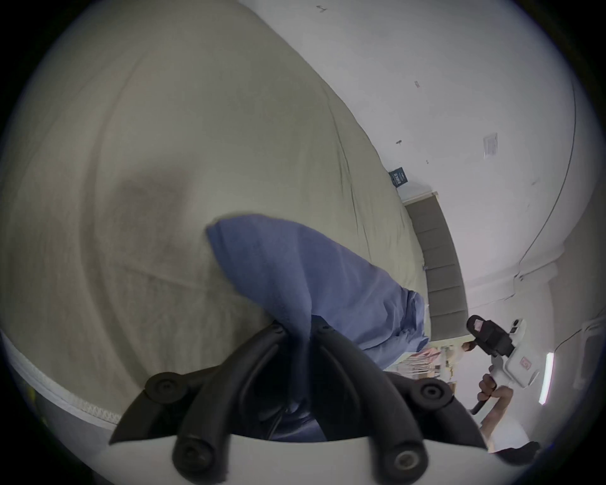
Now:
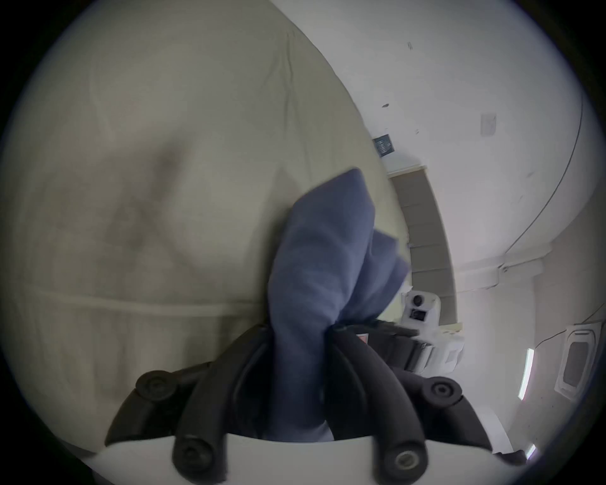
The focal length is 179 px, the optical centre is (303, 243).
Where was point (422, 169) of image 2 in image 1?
[434, 195]
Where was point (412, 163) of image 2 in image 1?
[424, 190]
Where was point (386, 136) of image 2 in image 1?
[400, 169]
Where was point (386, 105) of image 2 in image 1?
[399, 141]
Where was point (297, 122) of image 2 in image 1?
[345, 201]
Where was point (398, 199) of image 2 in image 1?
[413, 226]
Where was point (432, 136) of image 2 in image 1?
[440, 163]
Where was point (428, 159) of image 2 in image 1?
[438, 185]
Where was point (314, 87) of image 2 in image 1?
[346, 156]
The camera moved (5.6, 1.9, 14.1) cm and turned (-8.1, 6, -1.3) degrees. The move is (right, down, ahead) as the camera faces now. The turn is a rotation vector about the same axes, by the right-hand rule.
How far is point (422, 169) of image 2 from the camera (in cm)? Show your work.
Same point in image 1: (434, 195)
Lens distortion: too large to triangulate
Estimated depth ≈ 111.4 cm
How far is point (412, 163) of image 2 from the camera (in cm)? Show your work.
Same point in image 1: (424, 190)
Lens distortion: too large to triangulate
Estimated depth ≈ 116.7 cm
